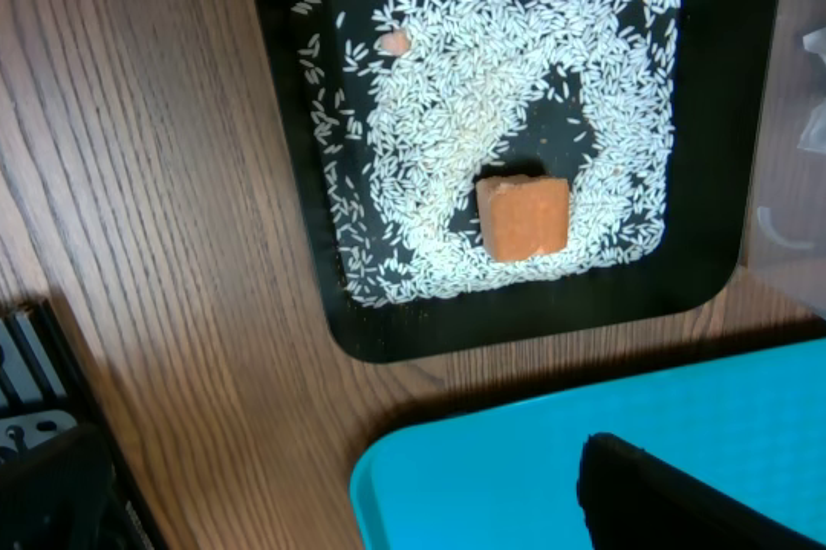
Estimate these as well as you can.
Q: Identify whether the black tray @ (661, 284) is left or right of the gripper in the image. Reply in plain English.
A: The black tray @ (661, 284) lies to the gripper's right.
Q: How far to go forward till I'm level with the black tray @ (661, 284)? Round it. Reply in plain English.
A: For the fingertips to be even with the black tray @ (661, 284), the arm must advance 6 inches.
